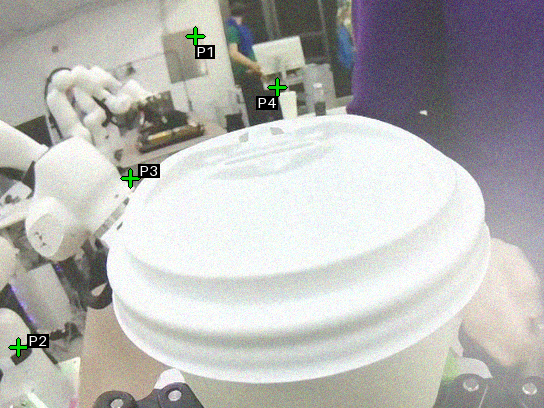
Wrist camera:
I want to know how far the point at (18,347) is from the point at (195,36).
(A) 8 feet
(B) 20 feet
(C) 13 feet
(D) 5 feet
B
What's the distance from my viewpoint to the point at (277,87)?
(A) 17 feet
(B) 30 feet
A
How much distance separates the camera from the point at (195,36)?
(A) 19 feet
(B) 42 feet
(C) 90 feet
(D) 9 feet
A
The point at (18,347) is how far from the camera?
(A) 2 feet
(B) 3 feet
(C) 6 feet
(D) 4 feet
A
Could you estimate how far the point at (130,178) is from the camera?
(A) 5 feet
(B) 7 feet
B
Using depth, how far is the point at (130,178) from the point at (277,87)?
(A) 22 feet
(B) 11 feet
B
